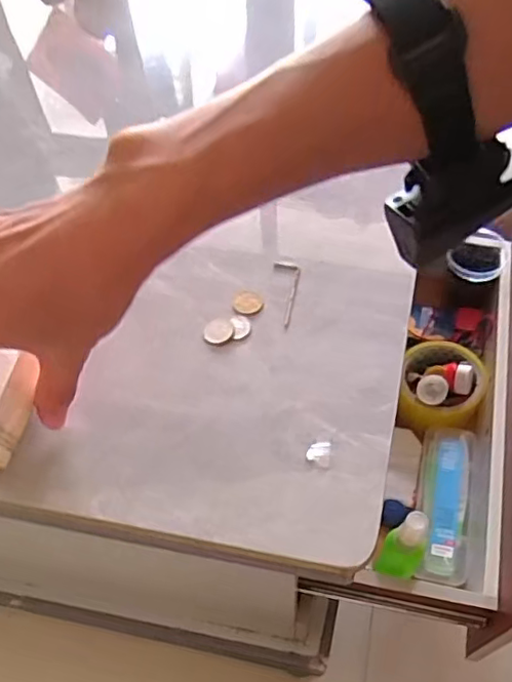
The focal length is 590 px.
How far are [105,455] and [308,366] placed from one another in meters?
0.134

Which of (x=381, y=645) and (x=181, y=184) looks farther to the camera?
(x=381, y=645)

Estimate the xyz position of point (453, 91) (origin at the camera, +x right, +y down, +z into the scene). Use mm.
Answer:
(80, -97, 259)

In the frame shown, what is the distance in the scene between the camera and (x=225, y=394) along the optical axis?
1.184 ft

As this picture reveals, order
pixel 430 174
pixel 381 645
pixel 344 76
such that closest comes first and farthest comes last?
1. pixel 344 76
2. pixel 430 174
3. pixel 381 645

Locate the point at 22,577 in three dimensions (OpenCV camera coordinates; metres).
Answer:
(-0.265, 0.269, 0.641)

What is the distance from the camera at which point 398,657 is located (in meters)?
0.661

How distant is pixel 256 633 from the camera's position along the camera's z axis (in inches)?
22.93

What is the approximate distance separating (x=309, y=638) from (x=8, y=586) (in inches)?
13.52

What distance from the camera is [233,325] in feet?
1.288

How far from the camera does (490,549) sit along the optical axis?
0.479m

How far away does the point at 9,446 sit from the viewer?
1.031 ft

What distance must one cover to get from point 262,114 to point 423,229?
0.089 metres

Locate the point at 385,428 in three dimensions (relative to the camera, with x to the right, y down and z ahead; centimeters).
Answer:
(7.6, 5.2, 33.7)

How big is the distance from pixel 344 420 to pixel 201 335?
0.364 feet

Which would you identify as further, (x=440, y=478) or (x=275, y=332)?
(x=440, y=478)

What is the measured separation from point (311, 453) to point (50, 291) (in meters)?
0.157

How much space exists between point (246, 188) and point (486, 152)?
10.8 centimetres

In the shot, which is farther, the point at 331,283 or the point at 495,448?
the point at 495,448

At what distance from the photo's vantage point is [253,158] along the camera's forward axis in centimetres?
26.8

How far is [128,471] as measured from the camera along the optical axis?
0.332 m

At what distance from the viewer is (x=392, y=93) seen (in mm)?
255

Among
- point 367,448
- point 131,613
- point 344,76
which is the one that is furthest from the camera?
point 131,613
